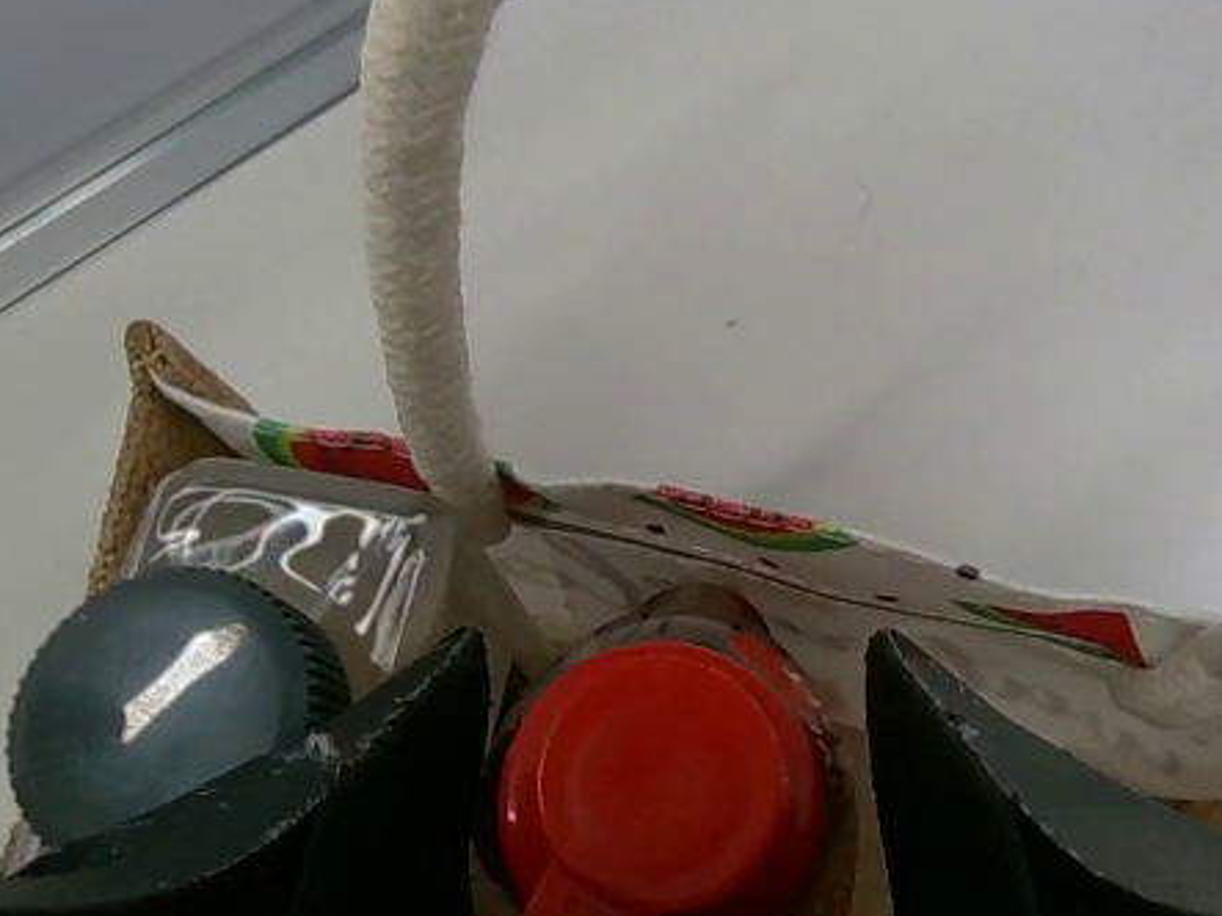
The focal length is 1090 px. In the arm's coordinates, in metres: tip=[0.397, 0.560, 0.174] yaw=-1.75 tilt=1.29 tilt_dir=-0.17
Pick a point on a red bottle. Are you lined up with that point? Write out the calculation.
Red bottle: at (666, 831)
Going straight down, the gripper lands at: (702, 805)
Offset right in the picture ~ 0.001 m
Offset up in the picture ~ -0.029 m
Picture right, in the arm's axes = (cos(yaw), sin(yaw)) = (cos(-1.75), sin(-1.75)) = (-0.178, -0.984)
Picture up, in the arm's axes = (-sin(yaw), cos(yaw)) = (0.984, -0.178)
Move = offset right * picture right + offset up * picture up = 0.001 * (-0.178, -0.984) + (-0.029) * (0.984, -0.178) = (-0.029, 0.004) m
New position = tip + move = (0.397, 0.560) + (-0.029, 0.004) = (0.368, 0.564) m
Length of the move = sqrt((-0.029)**2 + 0.004**2) = 0.029 m
Lined up (within 0.02 m)? 0.029 >= 0.02, so no
